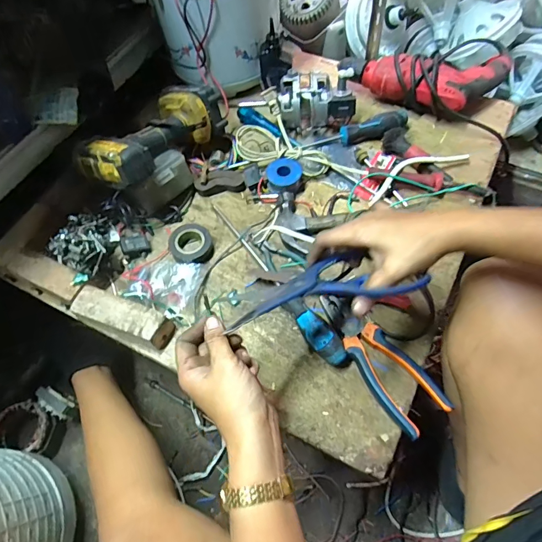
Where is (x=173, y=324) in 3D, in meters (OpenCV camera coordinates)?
(-0.127, 0.069, 0.521)

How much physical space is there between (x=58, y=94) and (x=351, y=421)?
0.628 m

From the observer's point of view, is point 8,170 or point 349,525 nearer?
point 8,170

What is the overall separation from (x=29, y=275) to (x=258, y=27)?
0.521 meters

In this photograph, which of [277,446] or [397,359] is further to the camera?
[397,359]

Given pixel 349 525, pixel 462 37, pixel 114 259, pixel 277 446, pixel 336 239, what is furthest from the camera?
pixel 462 37

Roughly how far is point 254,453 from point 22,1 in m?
0.717

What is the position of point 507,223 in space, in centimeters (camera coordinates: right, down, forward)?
(19.4, -3.9, 33.0)

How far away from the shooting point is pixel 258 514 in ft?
0.991

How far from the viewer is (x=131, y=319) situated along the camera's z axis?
0.497 meters

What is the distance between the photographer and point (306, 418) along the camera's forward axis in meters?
0.460

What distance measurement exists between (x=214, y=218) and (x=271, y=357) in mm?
234

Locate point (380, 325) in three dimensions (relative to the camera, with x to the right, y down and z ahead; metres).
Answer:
(0.137, 0.069, 0.505)

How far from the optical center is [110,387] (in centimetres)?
67.7

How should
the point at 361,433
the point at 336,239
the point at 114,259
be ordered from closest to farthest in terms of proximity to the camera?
1. the point at 336,239
2. the point at 361,433
3. the point at 114,259

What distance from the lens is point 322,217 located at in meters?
0.573

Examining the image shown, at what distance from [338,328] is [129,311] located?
0.852ft

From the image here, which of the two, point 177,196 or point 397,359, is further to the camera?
point 177,196

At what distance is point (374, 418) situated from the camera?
0.455 m

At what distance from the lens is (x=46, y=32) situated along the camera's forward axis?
62.0 centimetres

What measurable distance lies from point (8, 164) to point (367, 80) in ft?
1.885

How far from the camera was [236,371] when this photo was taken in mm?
342

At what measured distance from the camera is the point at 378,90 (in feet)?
2.227
